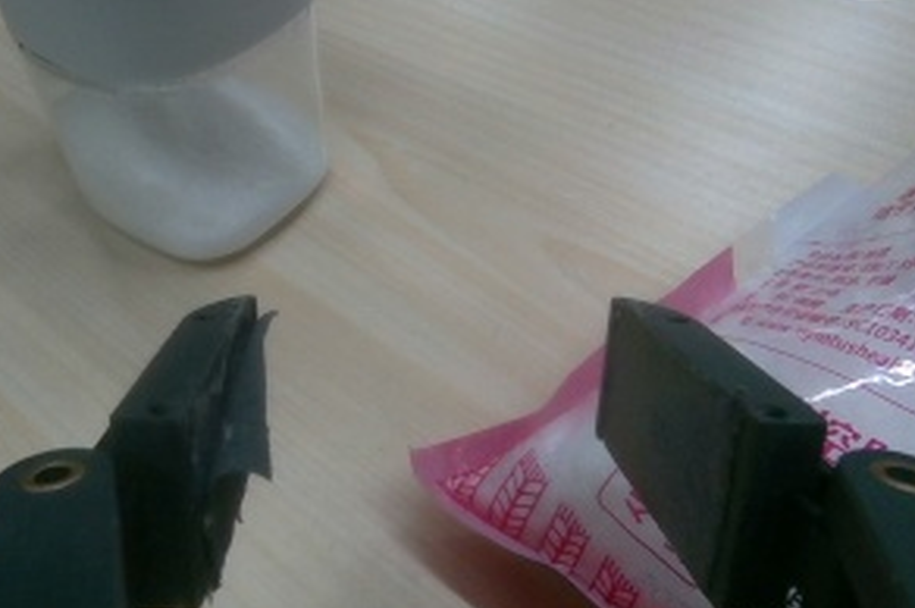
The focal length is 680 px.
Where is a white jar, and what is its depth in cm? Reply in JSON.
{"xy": [161, 10], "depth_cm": 15.0}
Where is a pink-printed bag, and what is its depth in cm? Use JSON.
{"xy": [875, 305], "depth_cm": 13.4}
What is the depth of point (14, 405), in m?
0.185
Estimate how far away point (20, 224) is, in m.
0.230
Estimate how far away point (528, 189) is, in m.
0.236
